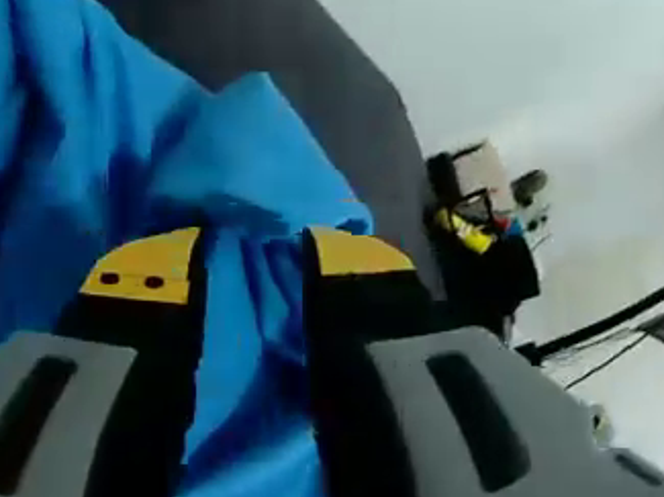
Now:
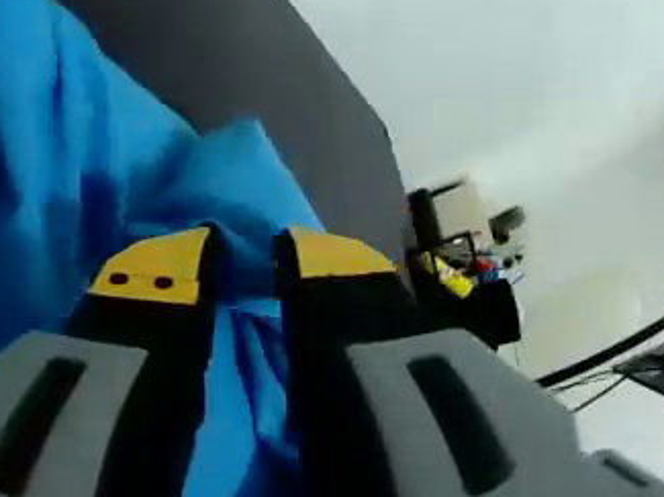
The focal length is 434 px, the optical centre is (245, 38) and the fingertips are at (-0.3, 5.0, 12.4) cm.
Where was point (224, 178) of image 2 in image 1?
[240, 131]
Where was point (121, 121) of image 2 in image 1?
[139, 90]
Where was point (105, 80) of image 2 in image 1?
[125, 56]
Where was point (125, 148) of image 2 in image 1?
[145, 112]
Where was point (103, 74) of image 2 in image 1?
[123, 52]
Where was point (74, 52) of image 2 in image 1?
[99, 35]
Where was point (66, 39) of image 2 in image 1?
[92, 25]
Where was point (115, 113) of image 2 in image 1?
[133, 84]
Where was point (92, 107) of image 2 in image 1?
[116, 79]
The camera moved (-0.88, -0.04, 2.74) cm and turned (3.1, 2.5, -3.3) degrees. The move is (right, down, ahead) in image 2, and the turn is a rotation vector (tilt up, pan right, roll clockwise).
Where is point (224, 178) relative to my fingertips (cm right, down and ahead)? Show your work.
In image 1: (240, 131)
Lens distortion: too large to triangulate
Estimated depth ~ 13.9 cm
Right of the camera = (x - centre x) * depth / focal length = (224 - 245) * 13.9 / 434 = -0.7 cm
Down from the camera = (y - centre y) * depth / focal length = (178 - 38) * 13.9 / 434 = 4.5 cm
Offset = (right, down, depth) - fingertips = (-0.7, 4.5, 13.9) - (-0.3, 5.0, 12.4) = (-0.4, -0.5, 1.5) cm
Is that point where the fingertips would close? maybe
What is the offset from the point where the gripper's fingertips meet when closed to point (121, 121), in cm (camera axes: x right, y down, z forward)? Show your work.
In image 1: (139, 90)
Lens distortion: too large to triangulate
Estimated depth ~ 14.2 cm
Right of the camera ~ -4.3 cm
Down from the camera ~ 2.8 cm
Offset = (right, down, depth) - fingertips = (-4.3, 2.8, 14.2) - (-0.3, 5.0, 12.4) = (-4.0, -2.2, 1.8) cm
Is that point where the fingertips would close? no
